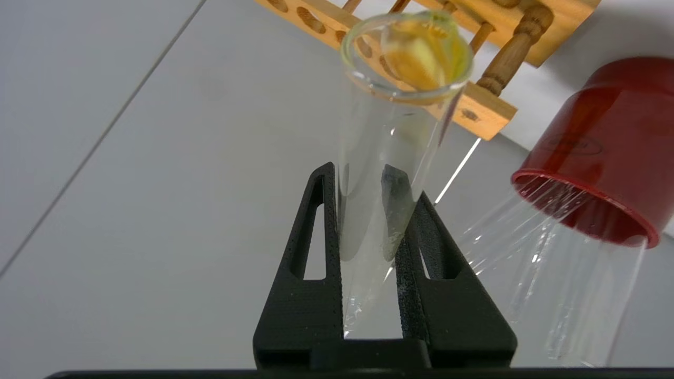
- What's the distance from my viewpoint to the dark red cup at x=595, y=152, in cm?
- 18.0 cm
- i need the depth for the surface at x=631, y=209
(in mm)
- 169 mm
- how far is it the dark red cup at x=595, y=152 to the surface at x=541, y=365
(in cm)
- 28.9 cm
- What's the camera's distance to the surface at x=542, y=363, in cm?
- 36.1 cm
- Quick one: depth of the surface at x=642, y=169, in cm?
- 17.2 cm
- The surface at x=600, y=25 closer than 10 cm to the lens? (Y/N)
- N
